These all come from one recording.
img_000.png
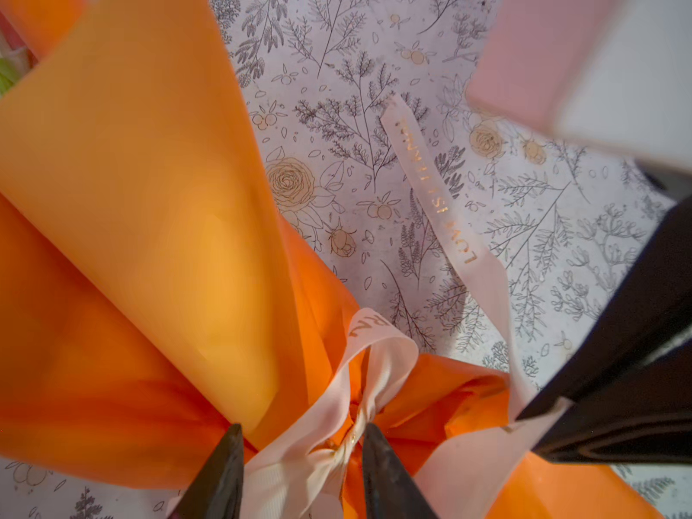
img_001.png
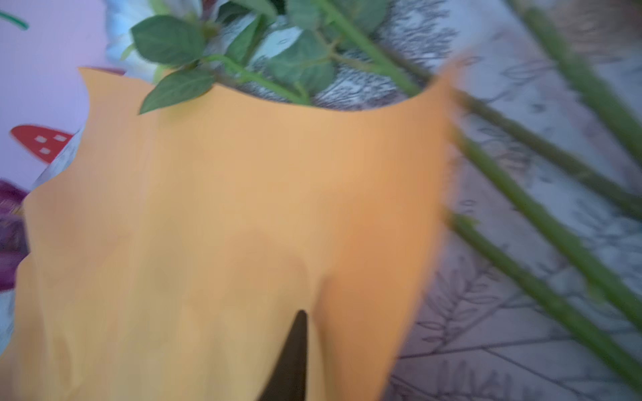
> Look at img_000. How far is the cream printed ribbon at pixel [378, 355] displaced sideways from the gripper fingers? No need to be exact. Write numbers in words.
Three centimetres to the right.
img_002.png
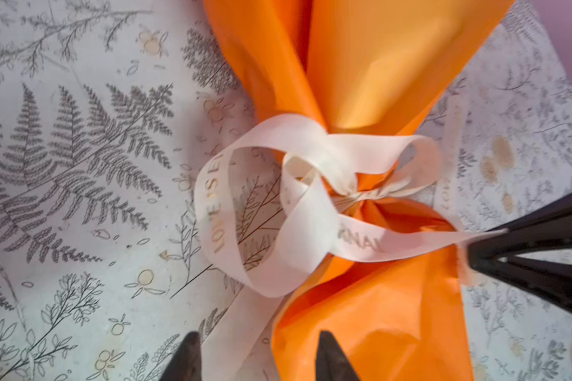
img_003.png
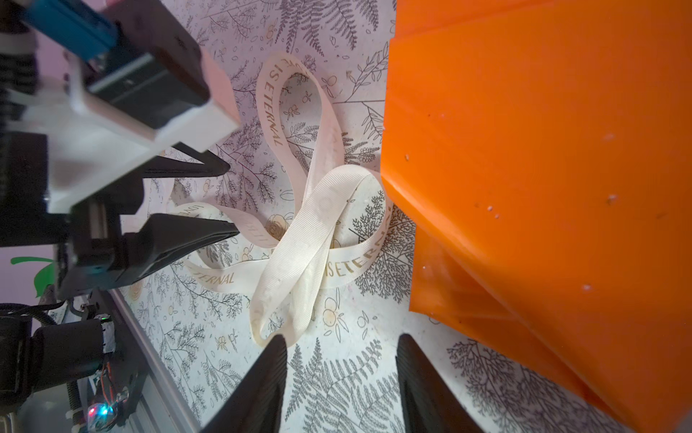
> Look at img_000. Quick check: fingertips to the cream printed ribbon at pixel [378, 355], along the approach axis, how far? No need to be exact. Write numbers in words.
Three centimetres.
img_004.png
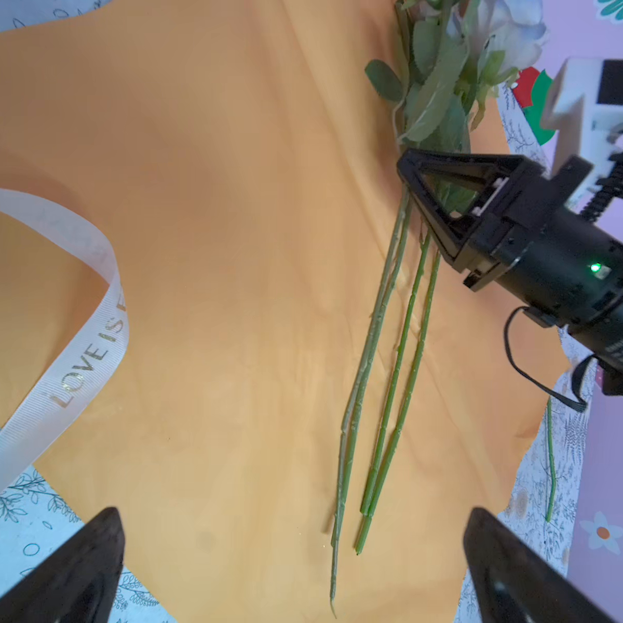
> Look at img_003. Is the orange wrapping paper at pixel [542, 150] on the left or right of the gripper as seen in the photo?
Right.
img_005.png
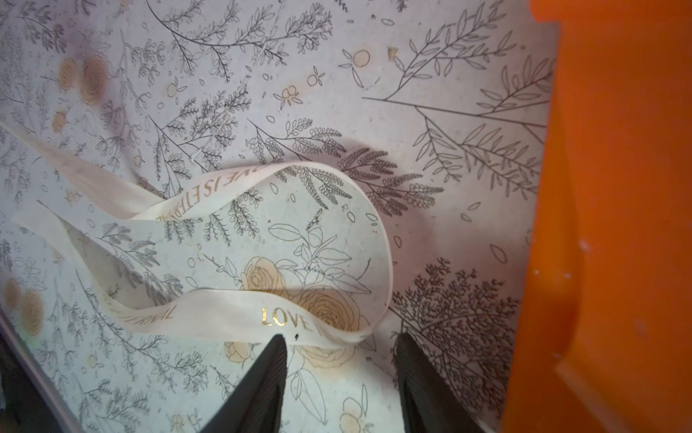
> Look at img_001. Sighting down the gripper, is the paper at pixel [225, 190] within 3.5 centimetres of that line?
No.
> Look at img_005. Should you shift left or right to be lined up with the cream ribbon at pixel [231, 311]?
Left.
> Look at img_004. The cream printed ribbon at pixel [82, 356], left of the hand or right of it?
Left.
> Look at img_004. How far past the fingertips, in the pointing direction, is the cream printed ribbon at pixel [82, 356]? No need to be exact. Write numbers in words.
Nine centimetres.
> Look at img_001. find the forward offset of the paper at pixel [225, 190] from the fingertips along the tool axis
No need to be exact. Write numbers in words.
Six centimetres.
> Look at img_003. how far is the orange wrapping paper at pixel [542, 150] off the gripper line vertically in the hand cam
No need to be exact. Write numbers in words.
Seven centimetres up.
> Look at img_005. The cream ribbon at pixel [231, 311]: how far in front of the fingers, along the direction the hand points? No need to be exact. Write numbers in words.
Four centimetres.
